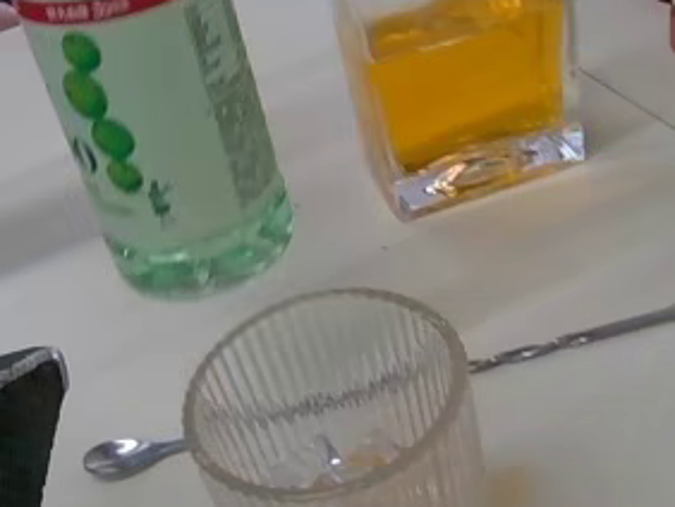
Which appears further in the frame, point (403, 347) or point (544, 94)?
point (544, 94)

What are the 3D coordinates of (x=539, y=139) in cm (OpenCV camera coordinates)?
(8.7, -4.9, 41.4)

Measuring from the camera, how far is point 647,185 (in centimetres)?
40.7

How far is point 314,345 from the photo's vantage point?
9.70 inches

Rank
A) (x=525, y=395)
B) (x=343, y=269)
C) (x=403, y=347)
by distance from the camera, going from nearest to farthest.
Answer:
(x=403, y=347)
(x=525, y=395)
(x=343, y=269)

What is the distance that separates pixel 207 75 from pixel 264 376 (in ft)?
0.48

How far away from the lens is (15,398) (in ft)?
0.28

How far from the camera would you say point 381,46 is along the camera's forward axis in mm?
377

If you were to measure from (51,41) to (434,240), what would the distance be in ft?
0.57

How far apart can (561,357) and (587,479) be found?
5.5 cm

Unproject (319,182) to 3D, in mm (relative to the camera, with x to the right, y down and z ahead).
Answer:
(-9, -33, 454)

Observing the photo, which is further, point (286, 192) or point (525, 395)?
point (286, 192)

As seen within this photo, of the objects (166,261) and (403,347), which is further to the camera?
(166,261)

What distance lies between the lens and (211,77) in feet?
1.15

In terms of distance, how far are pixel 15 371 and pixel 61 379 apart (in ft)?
0.04

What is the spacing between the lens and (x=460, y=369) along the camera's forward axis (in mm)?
213

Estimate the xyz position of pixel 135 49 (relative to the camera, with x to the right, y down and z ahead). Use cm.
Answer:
(-7.0, -7.0, 32.7)

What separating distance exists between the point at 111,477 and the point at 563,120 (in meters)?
0.24

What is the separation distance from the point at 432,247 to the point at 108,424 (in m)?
0.15

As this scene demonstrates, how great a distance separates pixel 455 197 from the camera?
0.42 meters

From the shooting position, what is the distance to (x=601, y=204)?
0.40 m

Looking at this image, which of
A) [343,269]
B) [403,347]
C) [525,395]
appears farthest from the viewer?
[343,269]

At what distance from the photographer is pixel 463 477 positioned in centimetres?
21.2
